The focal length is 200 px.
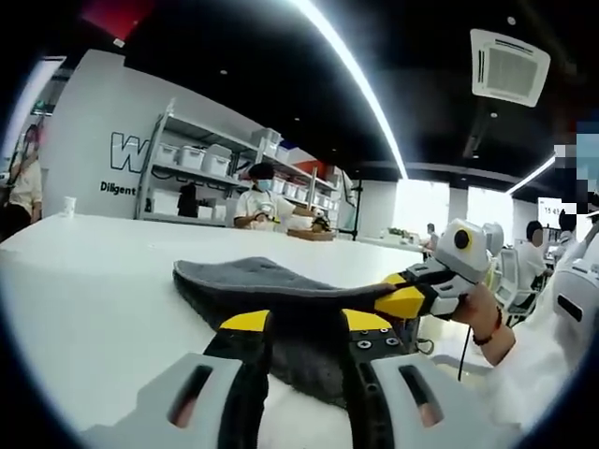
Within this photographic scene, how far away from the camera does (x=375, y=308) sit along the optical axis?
0.165 m

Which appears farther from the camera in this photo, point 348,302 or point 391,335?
point 348,302

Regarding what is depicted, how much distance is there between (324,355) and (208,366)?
0.393 feet

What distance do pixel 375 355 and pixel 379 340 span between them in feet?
0.036

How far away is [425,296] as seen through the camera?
0.143 m

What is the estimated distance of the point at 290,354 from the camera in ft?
0.465

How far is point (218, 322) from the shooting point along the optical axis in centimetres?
17.8

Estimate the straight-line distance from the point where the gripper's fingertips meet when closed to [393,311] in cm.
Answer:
9.9

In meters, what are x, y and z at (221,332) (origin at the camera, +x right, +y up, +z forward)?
(-0.038, -0.051, 0.078)

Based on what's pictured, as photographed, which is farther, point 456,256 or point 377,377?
point 456,256

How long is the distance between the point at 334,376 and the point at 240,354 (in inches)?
3.83

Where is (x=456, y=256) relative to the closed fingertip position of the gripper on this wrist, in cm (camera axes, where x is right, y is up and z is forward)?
(15.9, 1.8, 3.1)

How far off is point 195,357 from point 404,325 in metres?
0.179

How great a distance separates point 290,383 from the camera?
4.44 inches

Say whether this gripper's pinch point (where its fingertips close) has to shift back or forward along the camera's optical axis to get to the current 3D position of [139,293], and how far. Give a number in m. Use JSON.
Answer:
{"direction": "forward", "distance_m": 0.078}

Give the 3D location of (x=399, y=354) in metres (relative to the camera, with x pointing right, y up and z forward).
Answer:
(0.039, -0.053, 0.061)

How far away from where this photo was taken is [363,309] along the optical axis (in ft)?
0.544

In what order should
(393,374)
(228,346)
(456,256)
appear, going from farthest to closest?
(456,256)
(228,346)
(393,374)

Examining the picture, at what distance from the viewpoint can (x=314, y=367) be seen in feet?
0.419

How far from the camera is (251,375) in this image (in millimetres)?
55

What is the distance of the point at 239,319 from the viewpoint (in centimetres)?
9.1

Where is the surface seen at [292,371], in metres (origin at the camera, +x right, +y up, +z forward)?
(-0.008, -0.115, 0.123)

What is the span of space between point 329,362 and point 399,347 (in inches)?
3.70

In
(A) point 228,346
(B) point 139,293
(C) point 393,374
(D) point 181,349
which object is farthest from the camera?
(B) point 139,293

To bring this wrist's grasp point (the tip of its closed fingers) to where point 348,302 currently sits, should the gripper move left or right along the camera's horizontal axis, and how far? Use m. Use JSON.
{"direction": "right", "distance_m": 0.044}

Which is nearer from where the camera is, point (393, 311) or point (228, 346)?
point (228, 346)

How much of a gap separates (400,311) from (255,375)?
150 millimetres
